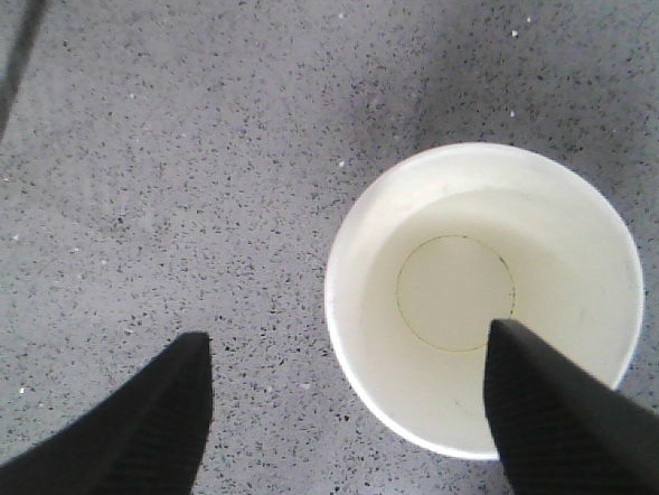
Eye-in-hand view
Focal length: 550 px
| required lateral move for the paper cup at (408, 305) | right |
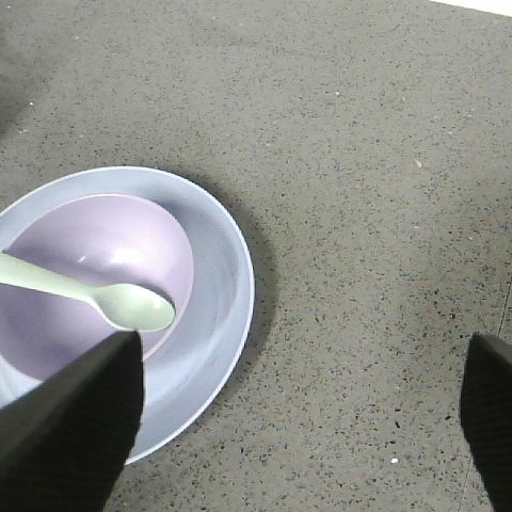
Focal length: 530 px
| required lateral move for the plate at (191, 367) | left |
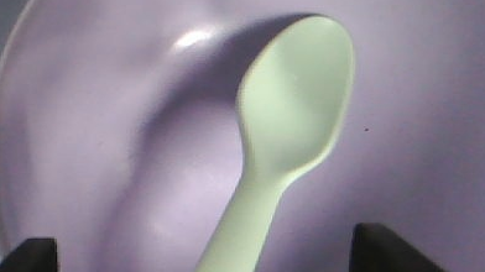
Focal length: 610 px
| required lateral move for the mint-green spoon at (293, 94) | right |
